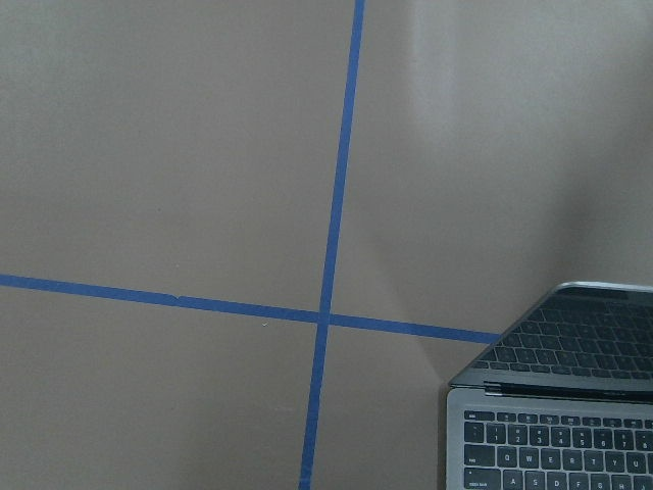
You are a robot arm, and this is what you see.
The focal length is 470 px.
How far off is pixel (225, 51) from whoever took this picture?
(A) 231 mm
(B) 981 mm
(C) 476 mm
(C) 476 mm
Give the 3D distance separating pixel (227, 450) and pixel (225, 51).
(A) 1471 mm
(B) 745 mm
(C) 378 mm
(C) 378 mm
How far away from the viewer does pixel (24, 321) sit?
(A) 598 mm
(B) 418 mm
(B) 418 mm
